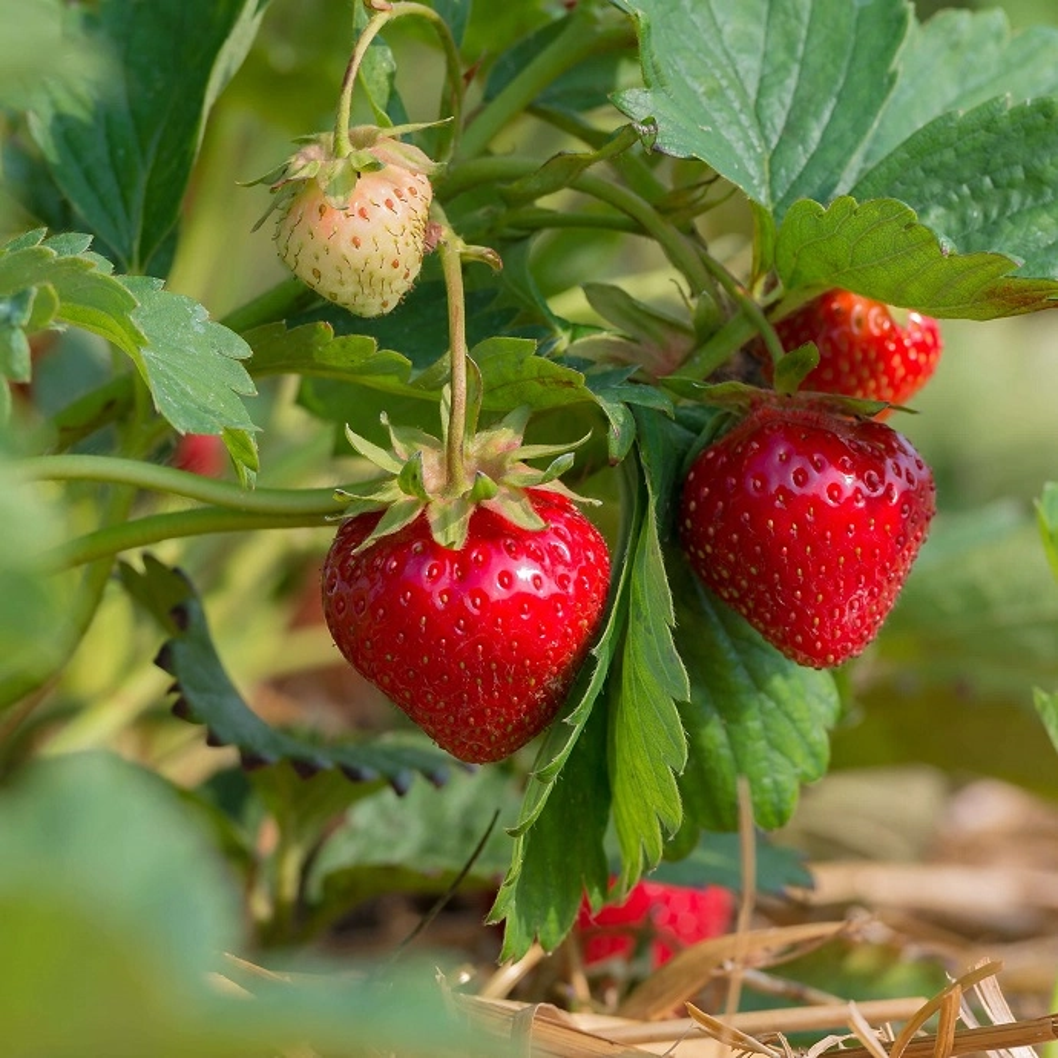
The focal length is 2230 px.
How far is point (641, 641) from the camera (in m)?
0.255
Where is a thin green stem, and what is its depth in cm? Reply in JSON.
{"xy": [181, 483], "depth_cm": 26.6}
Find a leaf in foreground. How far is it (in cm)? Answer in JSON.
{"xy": [646, 681], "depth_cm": 25.4}
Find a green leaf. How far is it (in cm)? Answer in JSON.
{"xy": [577, 782], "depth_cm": 27.7}
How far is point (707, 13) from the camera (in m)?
0.287
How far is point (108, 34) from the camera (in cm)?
31.8
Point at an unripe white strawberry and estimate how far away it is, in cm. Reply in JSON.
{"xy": [354, 220], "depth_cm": 25.2}
